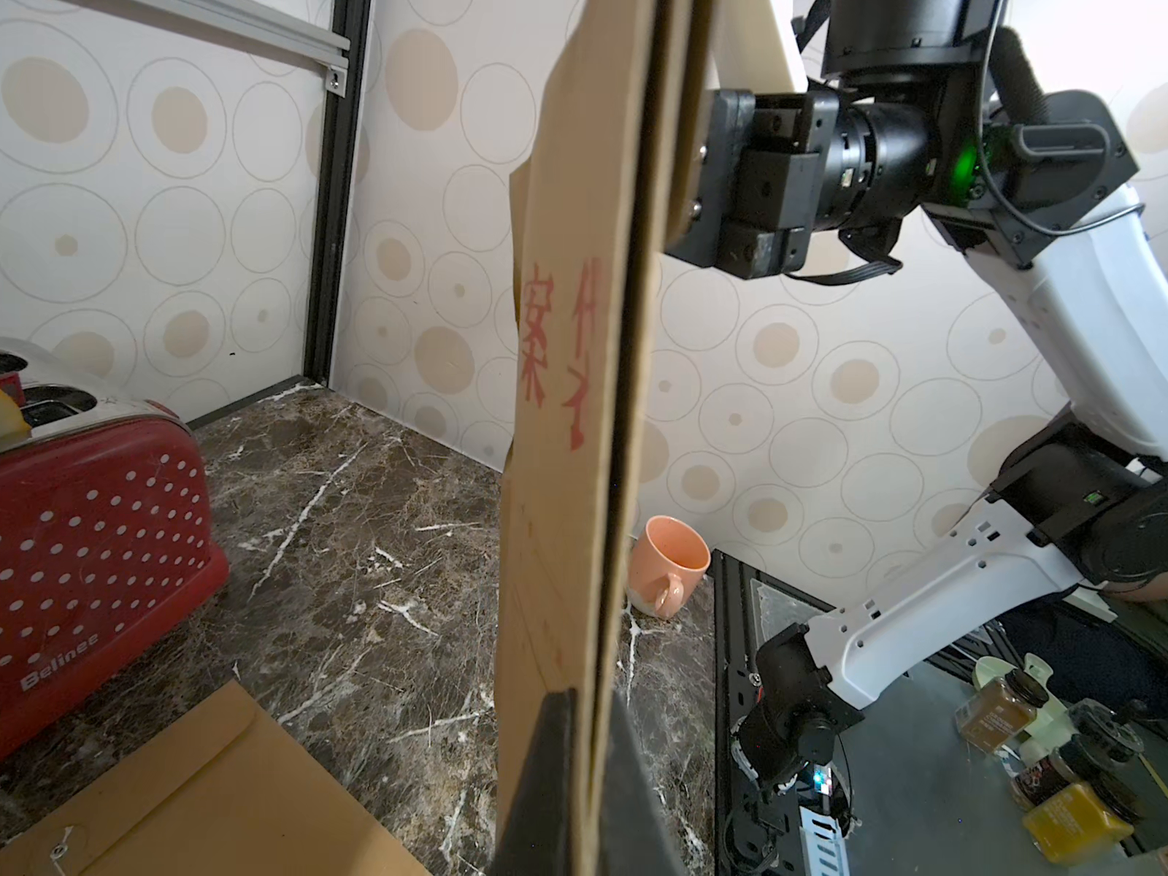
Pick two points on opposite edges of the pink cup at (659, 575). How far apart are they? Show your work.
Physical size ≈ 11.7 cm
Edges: (640, 610), (688, 526)
Size in pixels = √((688 − 640)² + (610 − 526)²) = 97 px
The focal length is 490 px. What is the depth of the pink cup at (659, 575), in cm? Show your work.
Distance = focal length × physical size / size in pixels = 490 × 11.7 / 97 = 59.1 cm
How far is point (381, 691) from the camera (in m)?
0.44
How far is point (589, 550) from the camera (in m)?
0.07
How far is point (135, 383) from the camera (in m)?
0.57
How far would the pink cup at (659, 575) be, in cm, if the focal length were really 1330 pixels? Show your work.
Distance = focal length × physical size / size in pixels = 1330 × 11.7 / 97 = 160.4 cm
